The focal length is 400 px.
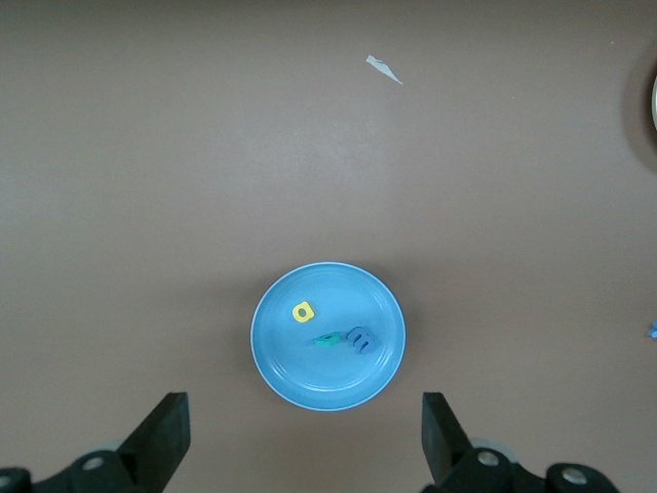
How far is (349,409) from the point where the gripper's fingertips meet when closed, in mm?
413

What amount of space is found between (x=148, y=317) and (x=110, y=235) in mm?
117

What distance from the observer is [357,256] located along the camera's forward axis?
20.61 inches

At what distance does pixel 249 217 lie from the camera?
51.3 centimetres

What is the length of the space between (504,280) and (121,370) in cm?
52.8

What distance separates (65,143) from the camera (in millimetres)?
496

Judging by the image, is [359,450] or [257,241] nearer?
[257,241]

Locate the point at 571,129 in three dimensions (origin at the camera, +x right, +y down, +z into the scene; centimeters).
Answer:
(31.3, -15.8, 51.5)

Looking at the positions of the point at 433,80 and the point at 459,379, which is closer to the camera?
the point at 433,80

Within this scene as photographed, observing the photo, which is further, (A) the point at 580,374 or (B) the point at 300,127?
(A) the point at 580,374

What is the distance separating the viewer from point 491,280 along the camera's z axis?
0.533 meters

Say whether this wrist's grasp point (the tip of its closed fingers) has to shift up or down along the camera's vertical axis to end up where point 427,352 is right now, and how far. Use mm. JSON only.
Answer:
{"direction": "down", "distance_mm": 76}

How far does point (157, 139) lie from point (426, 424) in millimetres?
483

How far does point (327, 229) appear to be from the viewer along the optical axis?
0.519m

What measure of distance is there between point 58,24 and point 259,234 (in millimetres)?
352

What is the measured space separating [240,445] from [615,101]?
0.678 metres

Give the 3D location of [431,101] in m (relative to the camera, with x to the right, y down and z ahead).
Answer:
(0.127, -0.191, 0.505)

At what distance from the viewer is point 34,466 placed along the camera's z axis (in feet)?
1.768

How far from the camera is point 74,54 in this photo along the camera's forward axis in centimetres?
48.6

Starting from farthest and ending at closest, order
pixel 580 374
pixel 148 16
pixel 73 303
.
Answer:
pixel 580 374 → pixel 73 303 → pixel 148 16

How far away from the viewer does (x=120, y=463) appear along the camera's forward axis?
0.342 ft

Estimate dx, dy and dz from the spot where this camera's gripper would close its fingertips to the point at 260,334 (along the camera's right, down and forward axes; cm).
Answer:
(-8.1, 4.5, 34.7)

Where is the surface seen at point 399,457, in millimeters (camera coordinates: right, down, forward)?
(96, 290, 555)

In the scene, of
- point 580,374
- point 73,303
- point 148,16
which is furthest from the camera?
point 580,374

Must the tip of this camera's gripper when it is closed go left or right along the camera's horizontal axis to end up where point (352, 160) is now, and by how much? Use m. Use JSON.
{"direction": "right", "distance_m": 0.037}

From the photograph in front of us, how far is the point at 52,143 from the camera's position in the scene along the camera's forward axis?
496 millimetres

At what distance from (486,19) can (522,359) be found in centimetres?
45.1
